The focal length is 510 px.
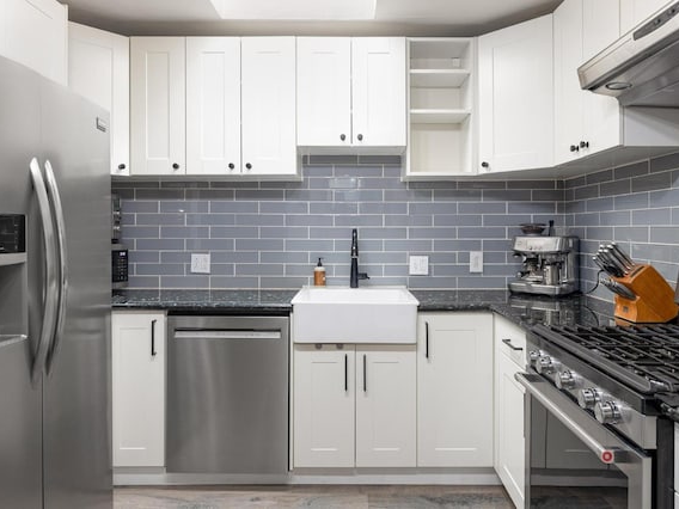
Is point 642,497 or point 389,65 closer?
point 642,497

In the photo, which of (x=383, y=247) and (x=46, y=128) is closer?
(x=46, y=128)

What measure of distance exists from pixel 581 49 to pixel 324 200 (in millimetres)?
1487

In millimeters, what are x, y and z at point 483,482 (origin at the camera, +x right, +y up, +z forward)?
(701, -1108, 2466)

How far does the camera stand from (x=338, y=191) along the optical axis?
294 cm

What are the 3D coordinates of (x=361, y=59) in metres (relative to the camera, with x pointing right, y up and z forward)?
(0.11, 1.01, 2.62)

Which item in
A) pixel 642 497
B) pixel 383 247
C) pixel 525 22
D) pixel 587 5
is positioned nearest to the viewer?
pixel 642 497

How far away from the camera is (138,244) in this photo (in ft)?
9.74

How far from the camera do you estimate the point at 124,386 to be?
2414 millimetres

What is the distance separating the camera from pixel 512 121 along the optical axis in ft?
8.20

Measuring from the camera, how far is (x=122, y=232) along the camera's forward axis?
2.96m

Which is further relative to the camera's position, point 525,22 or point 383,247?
point 383,247

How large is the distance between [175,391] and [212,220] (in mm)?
1017

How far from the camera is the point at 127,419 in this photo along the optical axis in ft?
7.95

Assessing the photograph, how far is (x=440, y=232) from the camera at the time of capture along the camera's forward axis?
116 inches

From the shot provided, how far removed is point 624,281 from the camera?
1.77 m

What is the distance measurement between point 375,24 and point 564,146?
46.0 inches

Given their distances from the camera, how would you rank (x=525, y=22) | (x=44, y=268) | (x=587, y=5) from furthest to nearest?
(x=525, y=22), (x=587, y=5), (x=44, y=268)

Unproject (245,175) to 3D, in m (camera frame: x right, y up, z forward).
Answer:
(-0.49, 0.41, 2.66)

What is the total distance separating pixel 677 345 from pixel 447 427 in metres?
1.22

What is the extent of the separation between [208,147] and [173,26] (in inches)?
27.3

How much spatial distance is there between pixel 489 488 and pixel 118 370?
186cm

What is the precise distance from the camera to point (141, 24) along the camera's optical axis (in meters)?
2.70
